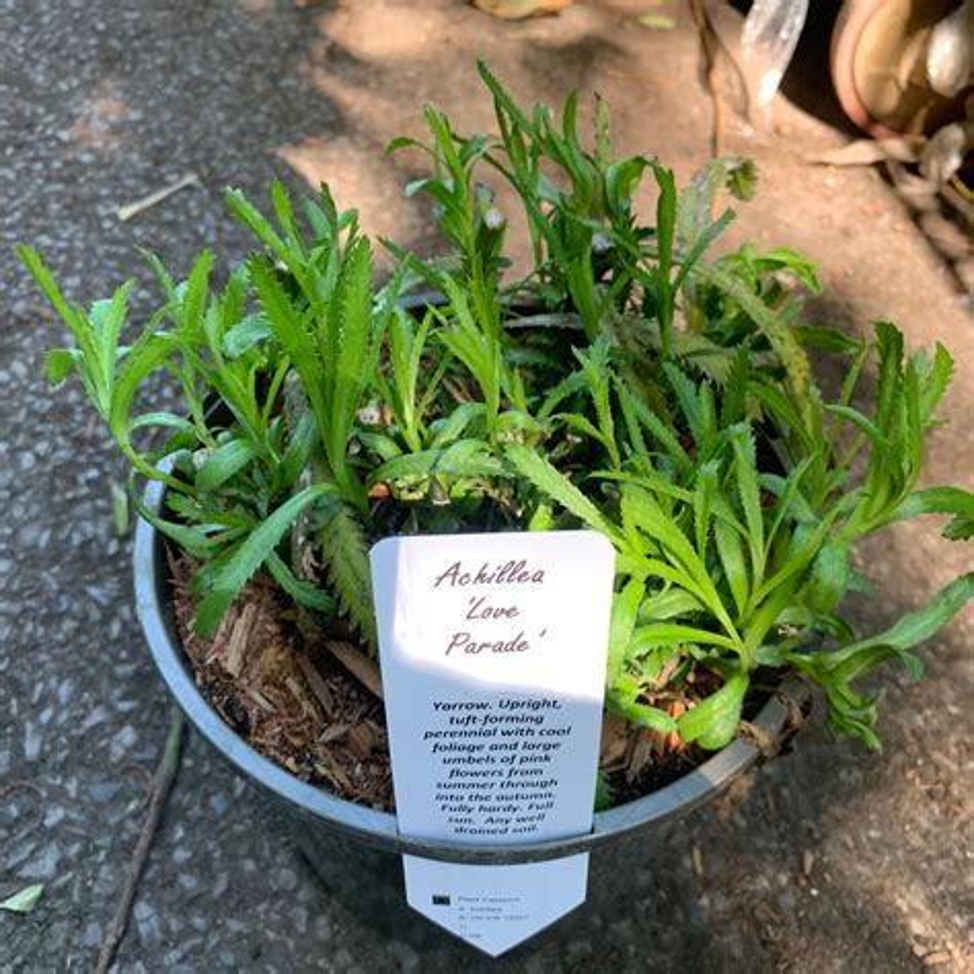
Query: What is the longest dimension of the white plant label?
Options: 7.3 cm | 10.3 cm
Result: 10.3 cm
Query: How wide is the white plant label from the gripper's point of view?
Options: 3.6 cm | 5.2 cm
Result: 5.2 cm
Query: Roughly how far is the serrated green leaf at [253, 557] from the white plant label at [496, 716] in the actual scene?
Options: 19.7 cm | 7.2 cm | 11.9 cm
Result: 7.2 cm
